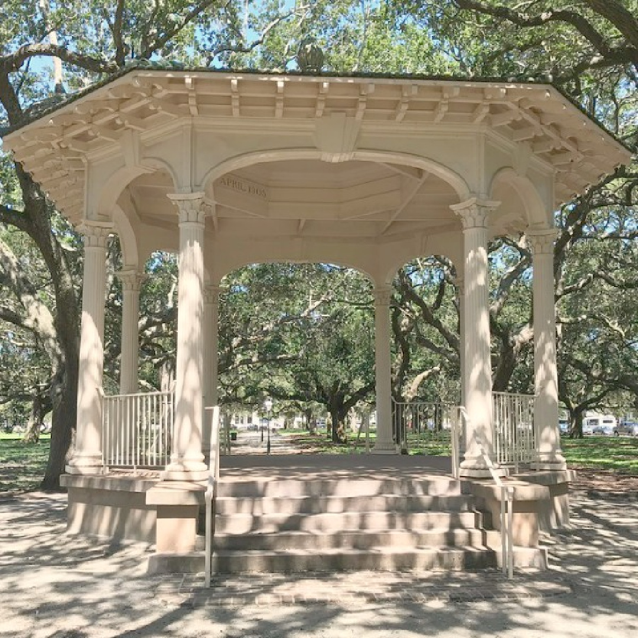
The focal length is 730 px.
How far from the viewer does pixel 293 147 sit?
912 cm

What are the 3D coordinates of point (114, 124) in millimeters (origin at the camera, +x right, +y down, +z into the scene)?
(-2660, -2537, 9539)

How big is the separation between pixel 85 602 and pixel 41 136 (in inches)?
240

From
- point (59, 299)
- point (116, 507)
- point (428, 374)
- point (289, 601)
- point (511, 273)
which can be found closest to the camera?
point (289, 601)

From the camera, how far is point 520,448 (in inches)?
389

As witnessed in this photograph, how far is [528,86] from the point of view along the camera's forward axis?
334 inches

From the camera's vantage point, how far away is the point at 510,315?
31000mm

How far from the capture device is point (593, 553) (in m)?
8.61

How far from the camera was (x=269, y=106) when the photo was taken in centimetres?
882

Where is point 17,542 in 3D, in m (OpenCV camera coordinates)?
(-3.89, 2.88, 9.45)

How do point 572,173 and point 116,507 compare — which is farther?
point 572,173

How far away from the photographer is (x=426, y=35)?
63.2 ft

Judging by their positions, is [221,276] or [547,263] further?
[221,276]

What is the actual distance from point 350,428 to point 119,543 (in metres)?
43.6

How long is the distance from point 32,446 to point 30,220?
95.8 feet

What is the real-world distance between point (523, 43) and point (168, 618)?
486 inches

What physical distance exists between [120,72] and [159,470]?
17.8 ft

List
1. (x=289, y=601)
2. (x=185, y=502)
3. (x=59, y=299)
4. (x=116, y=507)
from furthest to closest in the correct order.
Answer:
1. (x=59, y=299)
2. (x=116, y=507)
3. (x=185, y=502)
4. (x=289, y=601)

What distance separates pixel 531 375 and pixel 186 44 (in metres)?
25.9

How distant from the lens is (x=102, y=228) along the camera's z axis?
1033 centimetres

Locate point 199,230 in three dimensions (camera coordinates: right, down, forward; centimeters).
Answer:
(-147, -109, 898)

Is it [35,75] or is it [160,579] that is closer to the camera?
[160,579]

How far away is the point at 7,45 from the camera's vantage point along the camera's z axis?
15.7m
